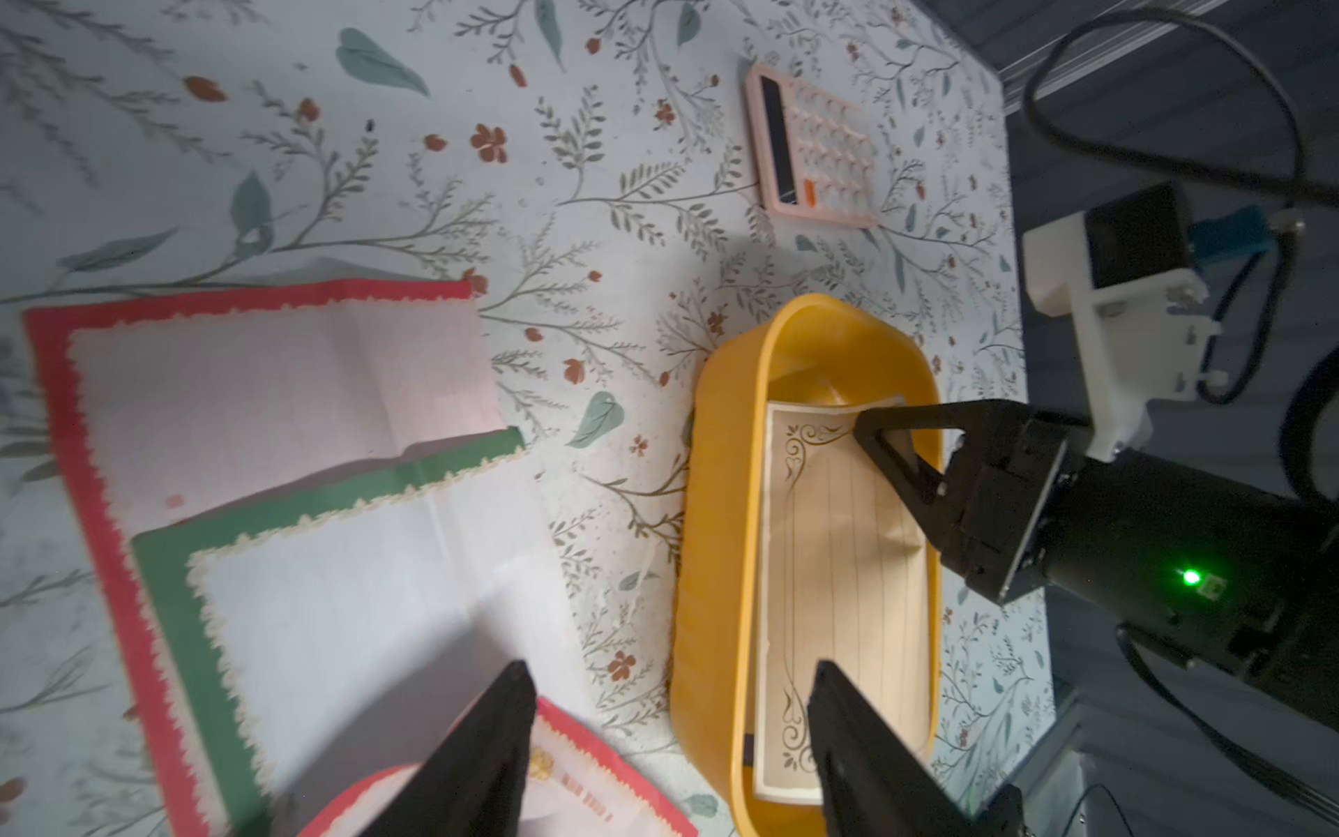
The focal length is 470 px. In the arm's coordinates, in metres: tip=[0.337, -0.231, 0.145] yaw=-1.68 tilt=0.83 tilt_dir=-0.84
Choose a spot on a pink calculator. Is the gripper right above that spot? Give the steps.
Pink calculator: pixel (811, 132)
Spot straight below the gripper: (494, 579)
Offset right in the image: about 0.190 m
Offset up in the image: about 0.252 m
Image right, in the arm's axes = (cos(yaw), sin(yaw)) = (cos(-1.68), sin(-1.68)) = (-0.109, -0.994)
Image up, in the arm's axes = (-sin(yaw), cos(yaw)) = (0.994, -0.109)
Move = offset right * image right + offset up * image up = 0.190 * (-0.109, -0.994) + 0.252 * (0.994, -0.109) = (0.230, -0.216) m
Goal = tip + move = (0.337, -0.231) + (0.230, -0.216) = (0.567, -0.447) m
Distance to move = sqrt(0.230^2 + (-0.216)^2) = 0.316 m
Lined up (within 0.02 m)? 0.316 >= 0.02, so no
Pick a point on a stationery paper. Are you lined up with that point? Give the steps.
Stationery paper: pixel (341, 605)
Spot straight below the gripper: (494, 579)
Offset right in the image: about -0.052 m
Offset up in the image: about -0.004 m
Image right, in the arm's axes = (cos(yaw), sin(yaw)) = (cos(-1.68), sin(-1.68)) = (-0.109, -0.994)
Image up, in the arm's axes = (-sin(yaw), cos(yaw)) = (0.994, -0.109)
Move = offset right * image right + offset up * image up = -0.052 * (-0.109, -0.994) + (-0.004) * (0.994, -0.109) = (0.002, 0.052) m
Goal = tip + move = (0.337, -0.231) + (0.002, 0.052) = (0.339, -0.179) m
Distance to move = sqrt(0.002^2 + 0.052^2) = 0.052 m
Lined up (within 0.02 m)? 0.052 >= 0.02, so no
